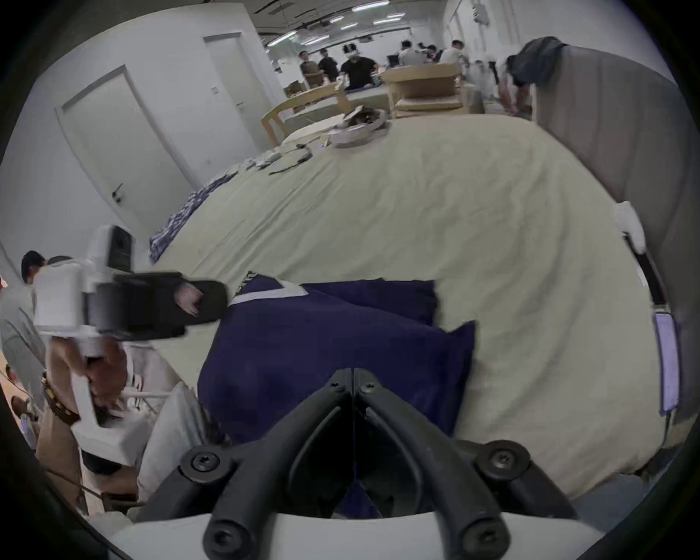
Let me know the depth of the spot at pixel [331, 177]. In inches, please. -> 20 inches.
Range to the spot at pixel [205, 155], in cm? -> 186 centimetres.
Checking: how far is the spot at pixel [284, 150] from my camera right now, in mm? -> 922 millimetres.
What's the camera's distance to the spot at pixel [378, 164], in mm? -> 494 millimetres.
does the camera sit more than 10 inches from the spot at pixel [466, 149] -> Yep.
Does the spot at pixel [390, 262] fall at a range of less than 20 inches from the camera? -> Yep.
